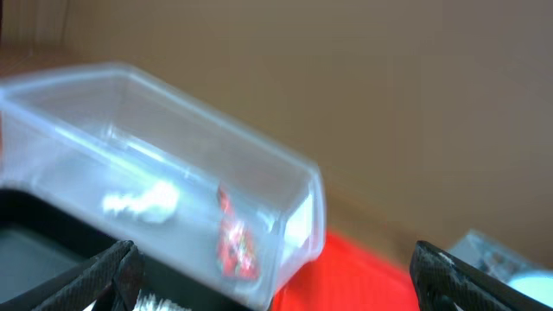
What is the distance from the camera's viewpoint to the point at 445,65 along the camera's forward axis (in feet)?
1.748

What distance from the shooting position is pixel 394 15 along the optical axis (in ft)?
1.695

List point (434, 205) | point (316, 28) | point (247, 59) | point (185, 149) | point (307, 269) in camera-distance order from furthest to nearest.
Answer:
point (434, 205), point (247, 59), point (316, 28), point (185, 149), point (307, 269)

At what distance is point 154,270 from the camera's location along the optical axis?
0.252 m

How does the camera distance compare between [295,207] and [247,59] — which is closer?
[295,207]

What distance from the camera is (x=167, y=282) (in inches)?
9.99

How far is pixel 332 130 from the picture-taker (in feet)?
2.005

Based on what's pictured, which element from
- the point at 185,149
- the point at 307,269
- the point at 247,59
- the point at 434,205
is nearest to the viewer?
the point at 307,269

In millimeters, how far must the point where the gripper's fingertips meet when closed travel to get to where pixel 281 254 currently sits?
271

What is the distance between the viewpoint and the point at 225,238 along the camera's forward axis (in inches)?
13.67

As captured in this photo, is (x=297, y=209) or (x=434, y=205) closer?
(x=297, y=209)

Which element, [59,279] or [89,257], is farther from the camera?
[89,257]

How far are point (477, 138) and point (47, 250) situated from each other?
70.6 centimetres

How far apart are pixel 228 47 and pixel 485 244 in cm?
63.8

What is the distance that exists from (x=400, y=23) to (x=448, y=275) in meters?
0.557

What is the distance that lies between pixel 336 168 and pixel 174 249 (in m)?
0.424

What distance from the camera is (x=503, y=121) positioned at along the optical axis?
0.552 metres

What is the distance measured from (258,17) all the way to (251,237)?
1.382 feet

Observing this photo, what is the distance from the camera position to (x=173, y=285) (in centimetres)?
25.4

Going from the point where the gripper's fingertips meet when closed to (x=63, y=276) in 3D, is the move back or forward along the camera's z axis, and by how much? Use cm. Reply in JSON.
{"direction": "back", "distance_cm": 2.8}

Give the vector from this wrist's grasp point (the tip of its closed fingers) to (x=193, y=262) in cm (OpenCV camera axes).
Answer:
(-8.9, 8.2, 21.0)

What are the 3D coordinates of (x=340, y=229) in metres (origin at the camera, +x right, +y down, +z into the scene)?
(0.118, 0.136, 0.522)

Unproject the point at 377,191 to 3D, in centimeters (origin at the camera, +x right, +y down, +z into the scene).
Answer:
(23.1, 8.1, 64.5)

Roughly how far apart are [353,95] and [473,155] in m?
0.283

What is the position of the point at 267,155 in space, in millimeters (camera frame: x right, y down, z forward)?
(-14, -1, 407)

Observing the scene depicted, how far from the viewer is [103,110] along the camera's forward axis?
1.295 feet

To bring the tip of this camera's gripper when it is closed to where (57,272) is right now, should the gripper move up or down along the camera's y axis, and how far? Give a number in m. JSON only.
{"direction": "down", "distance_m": 0.065}
